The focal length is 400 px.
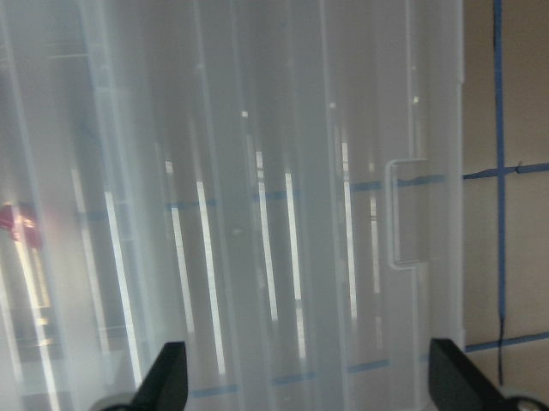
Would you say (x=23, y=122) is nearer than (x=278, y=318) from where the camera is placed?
Yes

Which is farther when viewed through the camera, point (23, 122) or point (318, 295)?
point (318, 295)

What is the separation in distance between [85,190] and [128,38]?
172 millimetres

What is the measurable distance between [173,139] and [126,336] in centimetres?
24.1

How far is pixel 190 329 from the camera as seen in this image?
0.483m

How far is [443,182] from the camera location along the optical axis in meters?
0.501

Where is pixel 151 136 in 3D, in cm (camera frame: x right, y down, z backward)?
(-14.4, -7.4, -44.4)

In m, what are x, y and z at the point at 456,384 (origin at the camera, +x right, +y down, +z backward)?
(0.055, 0.057, -0.123)

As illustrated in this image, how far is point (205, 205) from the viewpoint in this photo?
46.4 centimetres

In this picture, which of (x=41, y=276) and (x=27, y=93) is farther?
(x=41, y=276)

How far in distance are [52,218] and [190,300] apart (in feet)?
0.591

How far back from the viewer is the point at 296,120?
463 mm

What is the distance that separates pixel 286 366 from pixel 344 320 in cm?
9.5

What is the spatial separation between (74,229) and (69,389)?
19.7 cm

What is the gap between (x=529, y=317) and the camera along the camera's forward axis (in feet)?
1.803

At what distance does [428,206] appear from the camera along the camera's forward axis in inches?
19.81

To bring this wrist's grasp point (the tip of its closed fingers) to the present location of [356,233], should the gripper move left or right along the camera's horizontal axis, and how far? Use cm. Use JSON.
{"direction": "right", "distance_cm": 8.5}

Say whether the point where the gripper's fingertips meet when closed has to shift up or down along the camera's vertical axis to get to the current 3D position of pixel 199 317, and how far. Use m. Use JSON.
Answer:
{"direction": "down", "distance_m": 0.080}

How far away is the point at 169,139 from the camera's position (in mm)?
447

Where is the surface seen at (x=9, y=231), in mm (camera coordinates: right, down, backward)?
(-297, 32, -435)

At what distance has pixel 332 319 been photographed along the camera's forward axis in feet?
1.667

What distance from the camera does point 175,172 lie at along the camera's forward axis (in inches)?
17.85

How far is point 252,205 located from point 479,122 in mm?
302

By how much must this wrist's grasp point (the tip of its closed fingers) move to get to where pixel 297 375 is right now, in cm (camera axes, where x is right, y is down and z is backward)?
(1.2, 16.4, -35.4)

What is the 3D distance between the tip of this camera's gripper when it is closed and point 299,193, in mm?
326
